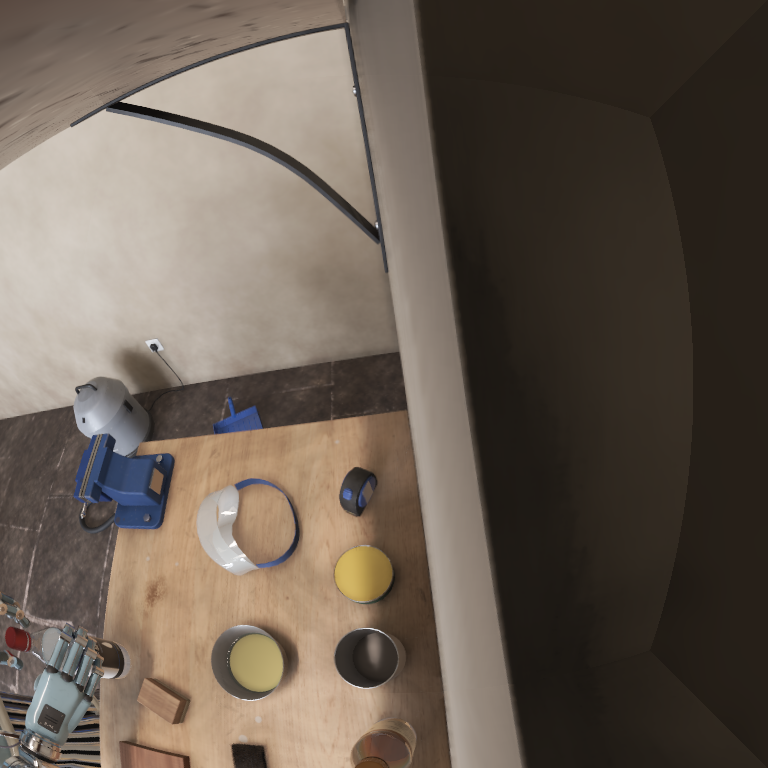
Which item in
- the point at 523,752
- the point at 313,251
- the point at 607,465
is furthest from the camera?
the point at 313,251

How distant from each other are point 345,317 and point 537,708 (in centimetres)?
172.8

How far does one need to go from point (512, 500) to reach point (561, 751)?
281 millimetres

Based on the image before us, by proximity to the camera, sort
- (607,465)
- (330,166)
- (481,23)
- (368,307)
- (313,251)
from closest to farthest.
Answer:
(607,465) < (481,23) < (330,166) < (313,251) < (368,307)

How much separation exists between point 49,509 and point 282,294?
1918 millimetres

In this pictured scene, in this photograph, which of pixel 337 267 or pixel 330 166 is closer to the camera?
pixel 330 166

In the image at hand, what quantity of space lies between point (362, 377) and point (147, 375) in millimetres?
1287

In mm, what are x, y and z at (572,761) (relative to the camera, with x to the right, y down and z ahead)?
(159, 318, 194)

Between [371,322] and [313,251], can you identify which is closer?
[313,251]

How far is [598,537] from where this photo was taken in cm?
19.7

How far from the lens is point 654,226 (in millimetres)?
116

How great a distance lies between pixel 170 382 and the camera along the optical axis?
210.3 centimetres

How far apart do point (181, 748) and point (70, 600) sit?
1.64 meters

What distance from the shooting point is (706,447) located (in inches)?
4.09

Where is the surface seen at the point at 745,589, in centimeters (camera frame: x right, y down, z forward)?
(11.7, 6.7, 7.7)

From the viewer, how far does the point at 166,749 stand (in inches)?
14.72

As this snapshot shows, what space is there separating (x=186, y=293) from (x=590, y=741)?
194.3 cm

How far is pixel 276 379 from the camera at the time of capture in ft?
6.75

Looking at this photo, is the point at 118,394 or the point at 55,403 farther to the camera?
the point at 55,403

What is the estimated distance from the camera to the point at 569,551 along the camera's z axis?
0.802ft

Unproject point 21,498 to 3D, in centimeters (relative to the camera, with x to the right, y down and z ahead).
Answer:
(-237.5, 75.0, 172.6)

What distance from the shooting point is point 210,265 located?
1.55m

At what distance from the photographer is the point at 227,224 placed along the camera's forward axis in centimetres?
141.3
